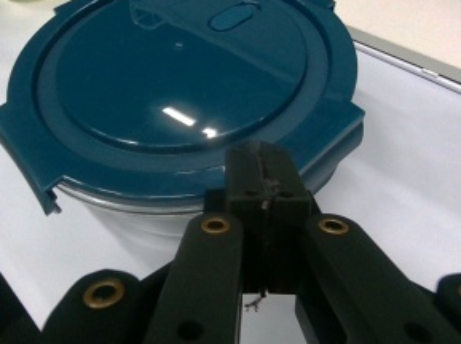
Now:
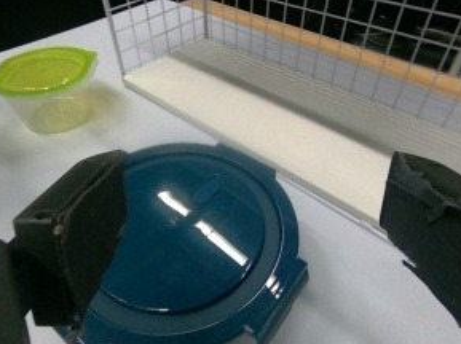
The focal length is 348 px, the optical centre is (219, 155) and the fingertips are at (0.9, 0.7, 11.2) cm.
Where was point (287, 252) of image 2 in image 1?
[338, 94]
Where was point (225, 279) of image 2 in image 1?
[259, 106]
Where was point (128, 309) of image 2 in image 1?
[110, 146]
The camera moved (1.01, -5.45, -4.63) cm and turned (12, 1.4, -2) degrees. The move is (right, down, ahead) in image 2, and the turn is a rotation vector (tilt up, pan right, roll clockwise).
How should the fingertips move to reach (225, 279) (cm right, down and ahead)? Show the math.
Same point in image 1: (259, 106)
Lens distortion: small
With the camera's turn undone = (259, 106) rotated by (-12, -1.4, 2) degrees = (251, 181)
Shift in y = 181 - 279 = -98 px
Pixels from centre = 181 - 155 = 26 px
Depth = (focal length * move down - pixels from centre * move ahead) / shift = (348 * (-5.45) - 26 * (-4.63)) / (-98) = (-1896.6 - (-120.38)) / (-98) = -1776.22 / (-98) = 18.1 cm
Right of the camera = (x - centre x) * depth / focal length = (225 - 219) * 18.1 / 348 = 0.3 cm
Down from the camera = (y - centre y) * depth / focal length = (279 - 155) * 18.1 / 348 = 6.4 cm
From the fingertips = (right, down, depth) - fingertips = (0.3, 6.4, 18.1) - (0.9, 0.7, 11.2) = (-0.6, 5.7, 6.9) cm
If I closed now, would that point be between the fingertips? no
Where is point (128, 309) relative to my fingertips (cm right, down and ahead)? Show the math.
Same point in image 1: (110, 146)
Lens distortion: small
With the camera's turn undone = (110, 146) rotated by (-12, -1.4, 2) degrees = (98, 216)
Shift in y = 216 - 309 = -93 px
Pixels from centre = 216 - 155 = 61 px
Depth = (focal length * move down - pixels from centre * move ahead) / shift = (348 * (-5.45) - 61 * (-4.63)) / (-93) = (-1896.6 - (-282.43)) / (-93) = -1614.17 / (-93) = 17.4 cm
Right of the camera = (x - centre x) * depth / focal length = (128 - 219) * 17.4 / 348 = -4.5 cm
Down from the camera = (y - centre y) * depth / focal length = (309 - 155) * 17.4 / 348 = 7.7 cm
From the fingertips = (right, down, depth) - fingertips = (-4.5, 7.7, 17.4) - (0.9, 0.7, 11.2) = (-5.4, 7.0, 6.2) cm
If I closed now, would that point be between the fingertips? no
